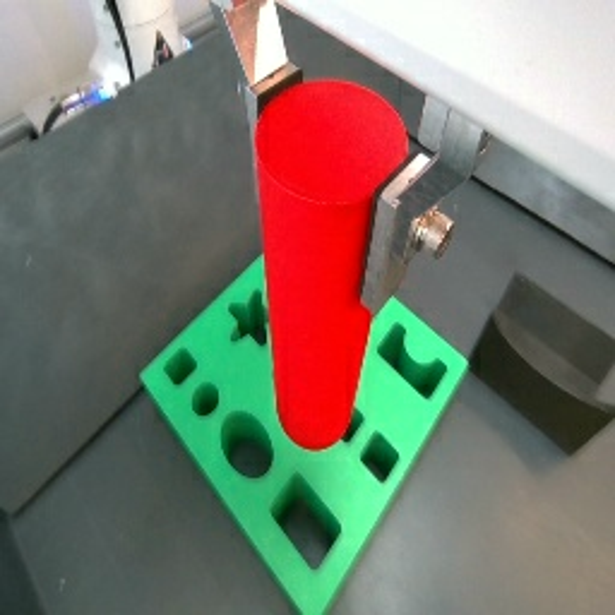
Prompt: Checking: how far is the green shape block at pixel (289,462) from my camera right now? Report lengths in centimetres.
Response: 32.2

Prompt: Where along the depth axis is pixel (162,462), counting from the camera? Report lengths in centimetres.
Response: 37.6

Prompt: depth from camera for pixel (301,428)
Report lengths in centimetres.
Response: 21.3

